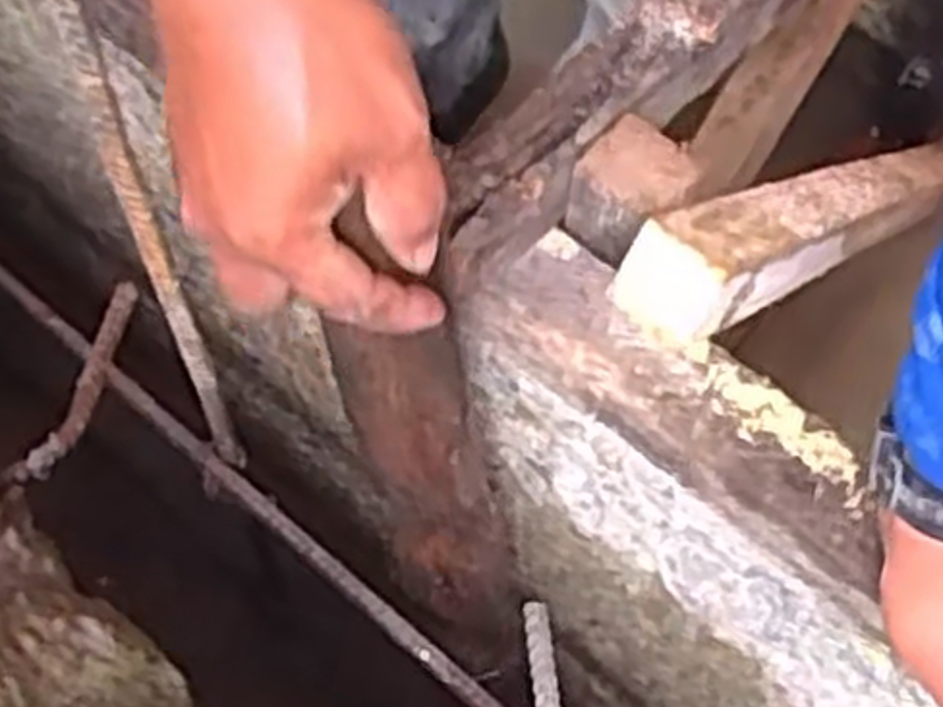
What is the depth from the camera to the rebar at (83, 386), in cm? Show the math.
Edge pixels: (137, 287), (17, 490)
Physical size across the line of sight ≈ 11.1 cm
Size in the image = sqrt((137 - 17)^2 + (490 - 287)^2) = 236 px
Focal length ≈ 1340 px
Depth = focal length * physical size / size in the image = 1340 * 11.1 / 236 = 63.0 cm
